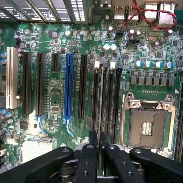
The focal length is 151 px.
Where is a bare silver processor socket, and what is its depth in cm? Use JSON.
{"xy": [148, 126], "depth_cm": 21.4}
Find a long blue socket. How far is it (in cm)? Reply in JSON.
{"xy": [69, 87], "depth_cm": 20.7}
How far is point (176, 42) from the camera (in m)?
0.202
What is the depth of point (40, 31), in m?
0.209
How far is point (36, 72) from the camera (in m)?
0.215
